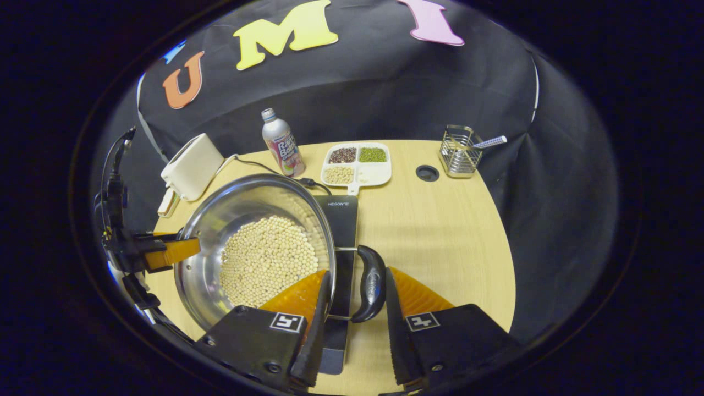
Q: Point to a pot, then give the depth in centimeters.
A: x=236, y=212, 24.4cm
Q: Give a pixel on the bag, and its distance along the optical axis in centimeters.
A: No bag in this image.
